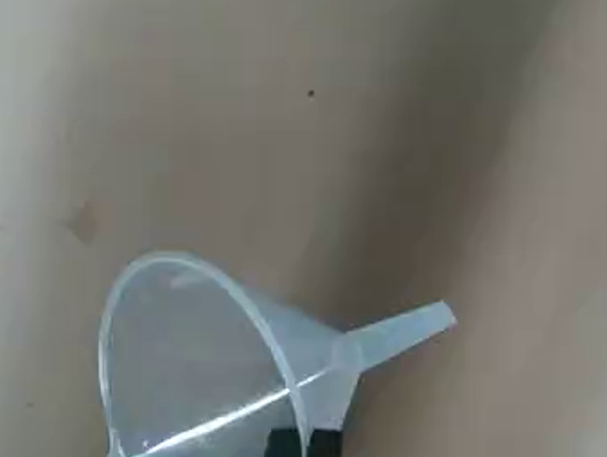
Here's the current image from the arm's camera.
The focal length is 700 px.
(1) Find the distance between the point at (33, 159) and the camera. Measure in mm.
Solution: 356
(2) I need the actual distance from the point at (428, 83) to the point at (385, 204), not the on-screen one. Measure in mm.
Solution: 74
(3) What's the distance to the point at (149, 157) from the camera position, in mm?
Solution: 370
